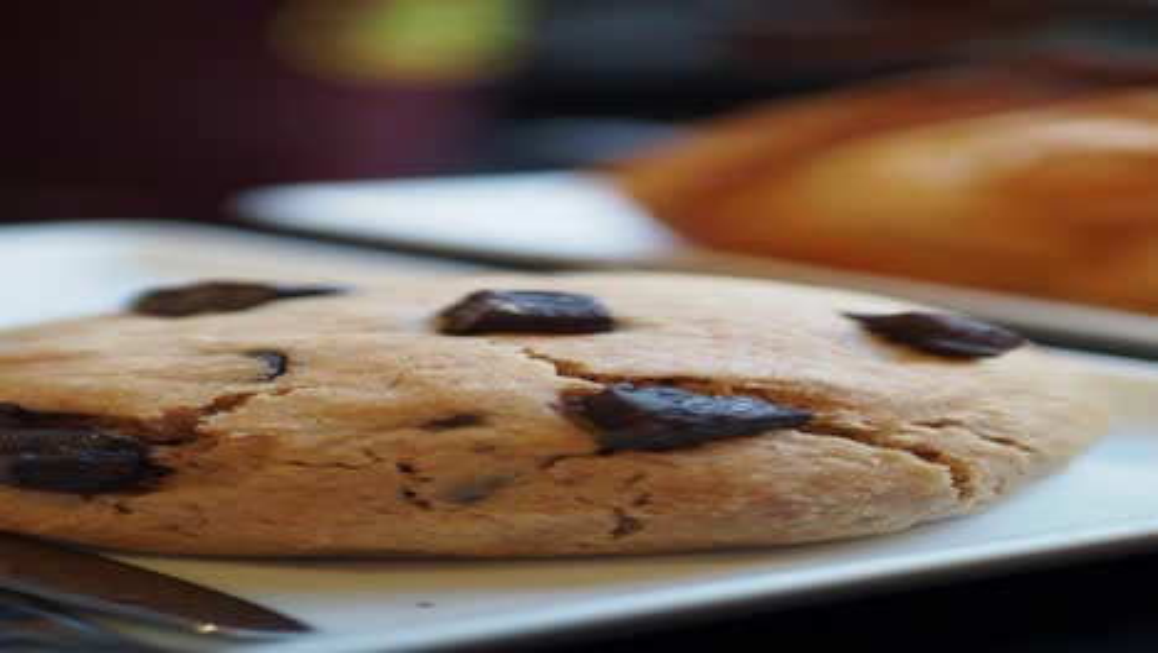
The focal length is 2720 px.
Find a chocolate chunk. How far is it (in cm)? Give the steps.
Position in the image: (674, 416)
Opposite edges: (565, 409), (810, 419)
Size in the image = √((810 − 565)² + (419 − 409)²) = 245 px
Real size ≈ 1.8 cm
Distance from the camera = focal length × real size / size in the image = 2720 × 1.8 / 245 = 20.0 cm
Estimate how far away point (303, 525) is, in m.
0.197
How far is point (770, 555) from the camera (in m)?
0.200
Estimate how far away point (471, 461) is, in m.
0.198
